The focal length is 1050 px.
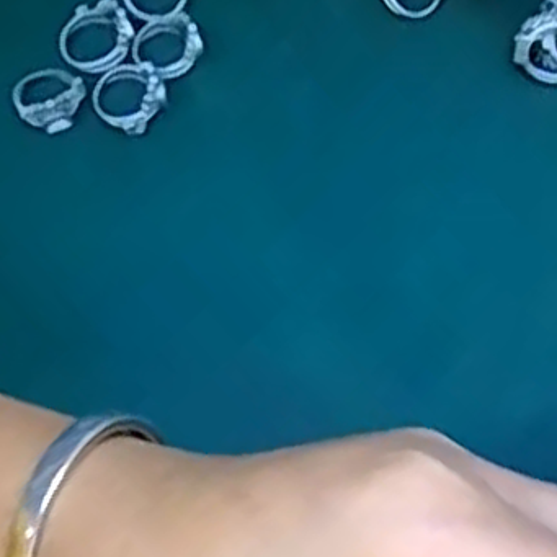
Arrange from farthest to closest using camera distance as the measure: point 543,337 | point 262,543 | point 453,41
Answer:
point 453,41
point 543,337
point 262,543

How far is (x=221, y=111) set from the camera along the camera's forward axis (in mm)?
333

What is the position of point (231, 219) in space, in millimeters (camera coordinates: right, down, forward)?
(-14, -18, 318)

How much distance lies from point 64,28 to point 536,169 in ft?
0.516

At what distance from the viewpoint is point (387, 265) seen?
31.5cm

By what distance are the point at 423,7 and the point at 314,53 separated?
0.132ft

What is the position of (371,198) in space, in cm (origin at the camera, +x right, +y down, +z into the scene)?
(2.9, -2.5, 32.4)

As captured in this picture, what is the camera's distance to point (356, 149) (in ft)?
1.084

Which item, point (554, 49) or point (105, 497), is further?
point (554, 49)

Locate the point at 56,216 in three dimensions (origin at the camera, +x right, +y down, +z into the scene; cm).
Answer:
(-6.7, -1.9, 32.0)

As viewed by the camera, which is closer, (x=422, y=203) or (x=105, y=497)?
(x=105, y=497)

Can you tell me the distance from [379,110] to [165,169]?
0.071 metres

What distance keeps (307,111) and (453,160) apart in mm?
49

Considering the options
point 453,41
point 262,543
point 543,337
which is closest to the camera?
point 262,543

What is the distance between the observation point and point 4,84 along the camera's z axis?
13.31 inches

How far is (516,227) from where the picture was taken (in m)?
0.320

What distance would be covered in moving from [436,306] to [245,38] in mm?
109

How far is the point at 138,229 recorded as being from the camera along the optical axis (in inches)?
12.48

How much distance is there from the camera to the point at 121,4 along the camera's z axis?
0.341 meters

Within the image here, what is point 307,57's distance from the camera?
34.2 centimetres

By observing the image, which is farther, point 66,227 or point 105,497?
point 66,227

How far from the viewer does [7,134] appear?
0.330 meters

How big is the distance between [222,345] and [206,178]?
0.178ft
